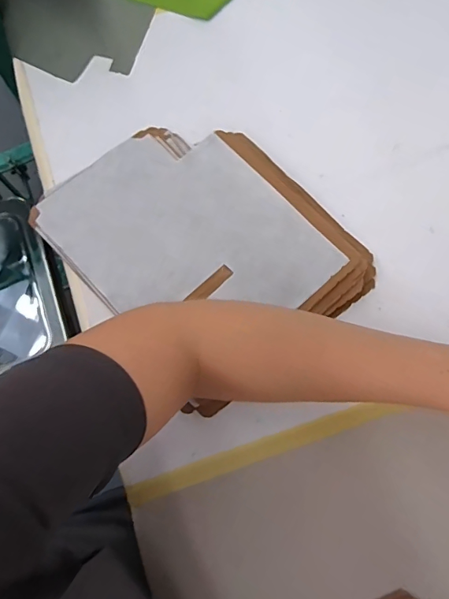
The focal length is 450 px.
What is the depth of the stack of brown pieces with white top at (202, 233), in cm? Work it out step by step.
Edges: (35, 229), (351, 235)
True span ≈ 29.3 cm
Apparent span = √((351 − 35)² + (235 − 229)²) = 316 px
Depth = focal length × true span / apparent span = 450 × 29.3 / 316 = 41.7 cm
